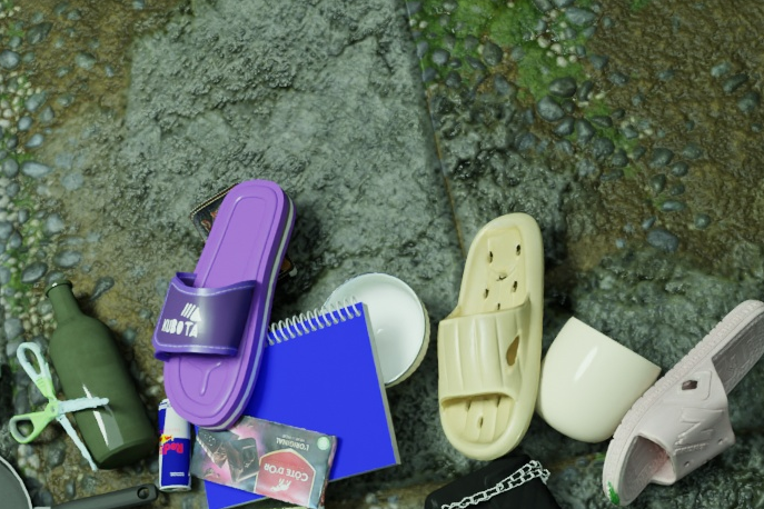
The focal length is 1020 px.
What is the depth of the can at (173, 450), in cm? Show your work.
Edge pixels: (168, 399), (168, 491)
True size parallel to the image plane ≈ 9.6 cm
Size in pixels = 491 − 399 = 92 px
Depth = focal length × true size / size in pixels = 1020 × 9.6 / 92 = 106.4 cm
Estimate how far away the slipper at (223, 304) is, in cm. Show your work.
Edge pixels: (250, 180), (190, 423)
True size parallel to the image plane ≈ 25.1 cm
Size in pixels = √((250 − 190)² + (423 − 180)²) = 250 px
Depth = focal length × true size / size in pixels = 1020 × 25.1 / 250 = 102.4 cm
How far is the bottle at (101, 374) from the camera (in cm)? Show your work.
Edge pixels: (53, 284), (131, 463)
True size parallel to the image plane ≈ 20.5 cm
Size in pixels = √((131 − 53)² + (463 − 284)²) = 195 px
Depth = focal length × true size / size in pixels = 1020 × 20.5 / 195 = 107.2 cm
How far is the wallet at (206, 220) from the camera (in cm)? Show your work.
Edge pixels: (222, 189), (285, 279)
True size parallel to the image plane ≈ 11.9 cm
Size in pixels = √((285 − 222)² + (279 − 189)²) = 110 px
Depth = focal length × true size / size in pixels = 1020 × 11.9 / 110 = 110.3 cm
